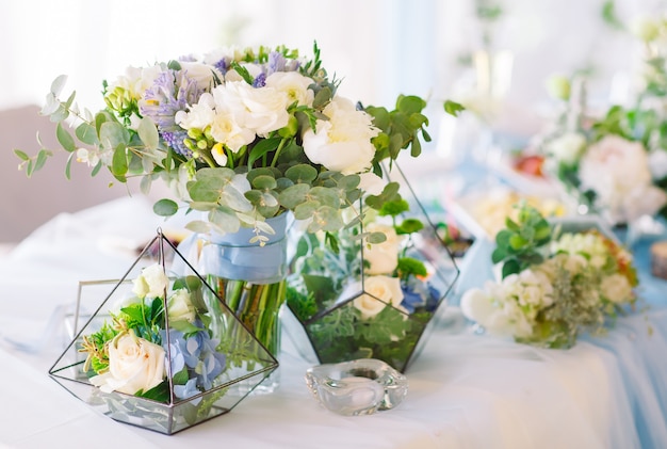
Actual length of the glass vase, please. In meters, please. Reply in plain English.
Around 0.16 metres, longest side.
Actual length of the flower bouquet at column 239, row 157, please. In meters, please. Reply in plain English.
Around 0.37 metres, longest side.
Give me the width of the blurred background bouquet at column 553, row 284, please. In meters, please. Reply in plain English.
Something like 0.21 metres.
